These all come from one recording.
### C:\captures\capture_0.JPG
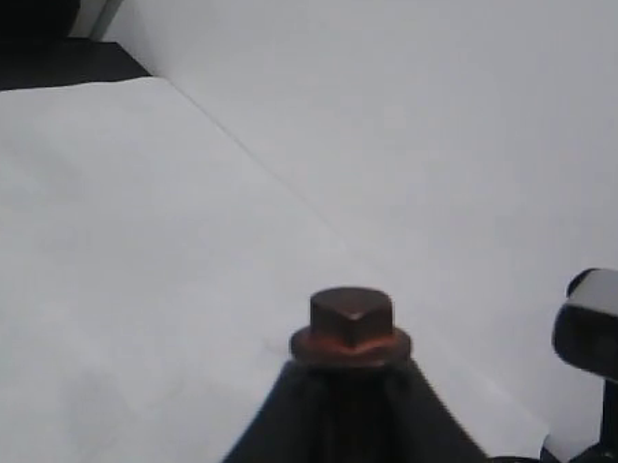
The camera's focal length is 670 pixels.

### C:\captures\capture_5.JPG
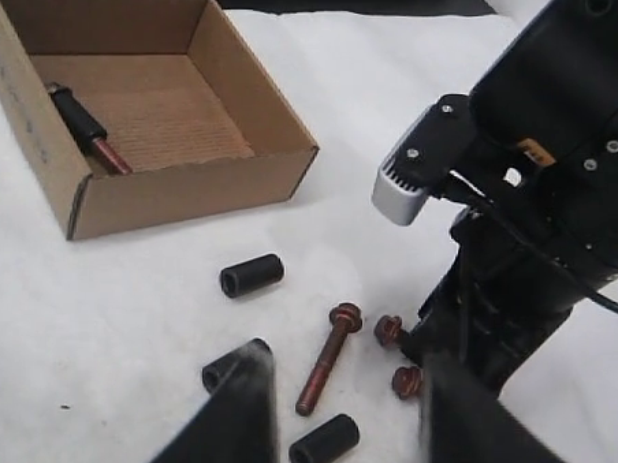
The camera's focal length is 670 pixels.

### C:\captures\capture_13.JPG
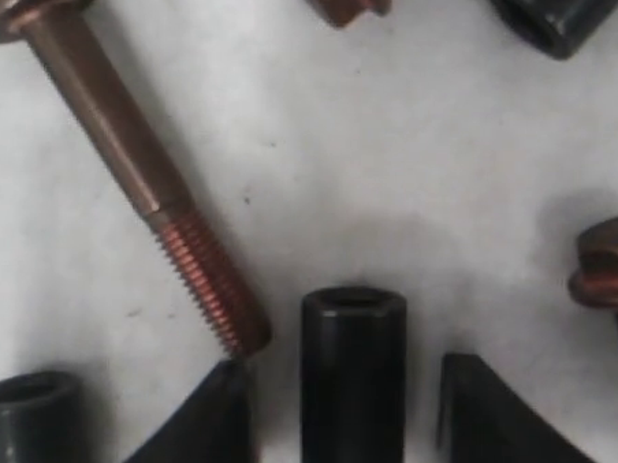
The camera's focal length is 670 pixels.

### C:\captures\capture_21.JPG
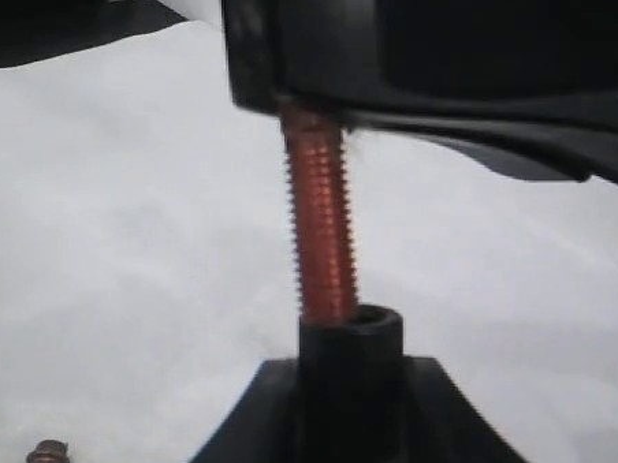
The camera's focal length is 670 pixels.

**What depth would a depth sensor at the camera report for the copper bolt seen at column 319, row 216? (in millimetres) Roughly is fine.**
105mm.

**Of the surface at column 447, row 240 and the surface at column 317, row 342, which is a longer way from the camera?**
The surface at column 447, row 240.

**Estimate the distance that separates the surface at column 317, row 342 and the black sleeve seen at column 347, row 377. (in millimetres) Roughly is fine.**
7mm.

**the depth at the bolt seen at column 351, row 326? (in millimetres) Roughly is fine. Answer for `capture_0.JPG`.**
108mm.

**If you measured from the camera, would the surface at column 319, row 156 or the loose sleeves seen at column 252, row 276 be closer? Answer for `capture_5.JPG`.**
The loose sleeves seen at column 252, row 276.

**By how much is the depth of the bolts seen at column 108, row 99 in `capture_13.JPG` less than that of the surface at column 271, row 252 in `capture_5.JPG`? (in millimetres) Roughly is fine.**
299mm.

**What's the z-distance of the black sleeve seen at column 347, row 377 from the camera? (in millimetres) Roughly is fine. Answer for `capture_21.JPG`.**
103mm.

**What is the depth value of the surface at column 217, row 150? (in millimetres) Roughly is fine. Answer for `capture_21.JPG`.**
591mm.

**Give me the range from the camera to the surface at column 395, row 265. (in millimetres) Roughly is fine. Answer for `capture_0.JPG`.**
707mm.

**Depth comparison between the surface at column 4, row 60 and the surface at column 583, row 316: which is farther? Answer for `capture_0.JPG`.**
The surface at column 4, row 60.

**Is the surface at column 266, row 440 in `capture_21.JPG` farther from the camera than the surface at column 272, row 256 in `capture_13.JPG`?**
Nope.

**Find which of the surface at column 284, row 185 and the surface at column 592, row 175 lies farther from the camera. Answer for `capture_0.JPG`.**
The surface at column 284, row 185.

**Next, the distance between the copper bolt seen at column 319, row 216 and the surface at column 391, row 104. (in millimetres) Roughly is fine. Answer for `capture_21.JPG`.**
21mm.

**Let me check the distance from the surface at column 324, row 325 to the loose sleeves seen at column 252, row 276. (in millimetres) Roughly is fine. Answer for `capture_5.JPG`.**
52mm.

